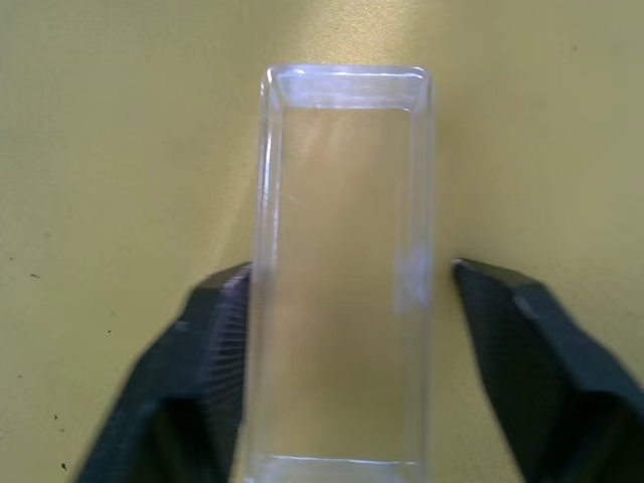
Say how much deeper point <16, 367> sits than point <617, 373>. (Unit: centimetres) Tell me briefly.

Point <16, 367> is 3.9 cm farther back.

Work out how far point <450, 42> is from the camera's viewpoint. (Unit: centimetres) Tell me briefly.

About 10.5 cm.

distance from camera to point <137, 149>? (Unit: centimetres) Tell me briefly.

Its depth is about 10.5 cm.

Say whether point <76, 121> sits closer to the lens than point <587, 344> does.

No

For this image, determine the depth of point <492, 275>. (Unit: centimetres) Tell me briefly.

Its depth is about 8.9 cm.

